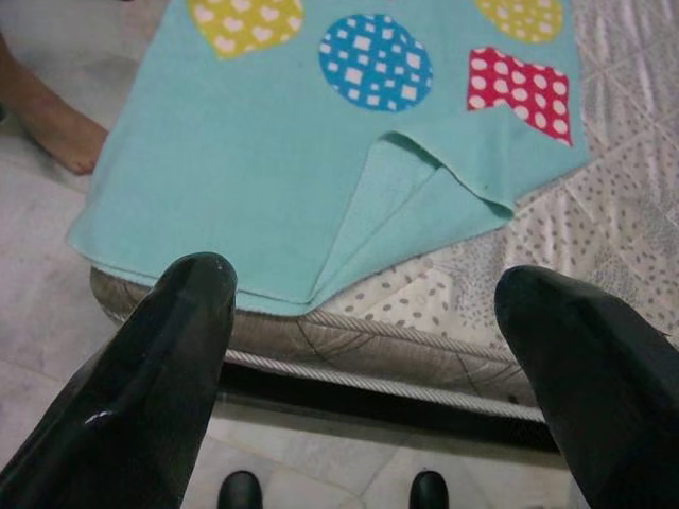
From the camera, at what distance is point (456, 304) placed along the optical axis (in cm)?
39.6

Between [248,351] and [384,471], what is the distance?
459 mm

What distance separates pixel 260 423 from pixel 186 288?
26.75 inches

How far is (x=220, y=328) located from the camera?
3.44 inches

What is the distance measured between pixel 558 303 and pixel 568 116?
20.68 inches

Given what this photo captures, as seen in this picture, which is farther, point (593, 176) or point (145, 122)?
point (593, 176)

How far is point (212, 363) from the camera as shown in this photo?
3.31 inches

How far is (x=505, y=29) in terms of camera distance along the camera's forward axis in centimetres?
54.5

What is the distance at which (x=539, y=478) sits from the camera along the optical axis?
30.89 inches

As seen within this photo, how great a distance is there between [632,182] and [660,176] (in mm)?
47

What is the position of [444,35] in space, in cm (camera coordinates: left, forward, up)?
(-11.5, 51.4, 26.5)

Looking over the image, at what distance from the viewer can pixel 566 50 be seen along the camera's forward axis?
1.847 ft

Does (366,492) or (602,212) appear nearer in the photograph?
(602,212)

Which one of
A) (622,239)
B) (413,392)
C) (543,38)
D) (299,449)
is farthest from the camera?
(299,449)

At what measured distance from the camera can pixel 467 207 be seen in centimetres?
42.3

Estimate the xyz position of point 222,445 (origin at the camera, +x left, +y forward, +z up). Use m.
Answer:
(0.196, 0.671, -0.297)

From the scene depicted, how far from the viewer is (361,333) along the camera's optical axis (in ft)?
1.206

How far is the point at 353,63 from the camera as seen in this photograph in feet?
1.515

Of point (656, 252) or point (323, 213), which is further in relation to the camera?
point (656, 252)

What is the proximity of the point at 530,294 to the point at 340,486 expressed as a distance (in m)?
0.709

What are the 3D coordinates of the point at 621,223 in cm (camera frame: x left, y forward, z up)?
(-30.9, 48.6, 3.7)

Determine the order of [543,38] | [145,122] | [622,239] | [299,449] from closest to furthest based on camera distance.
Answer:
[145,122], [622,239], [543,38], [299,449]

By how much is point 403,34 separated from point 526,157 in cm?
20.0
